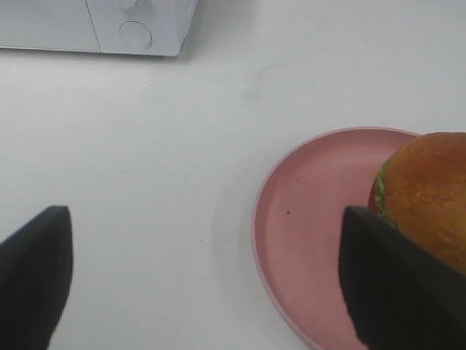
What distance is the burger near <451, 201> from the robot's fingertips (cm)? 24.0 cm
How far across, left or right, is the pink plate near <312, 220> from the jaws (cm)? 9.3 cm to the right
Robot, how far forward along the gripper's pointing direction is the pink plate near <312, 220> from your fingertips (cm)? 23.9 cm
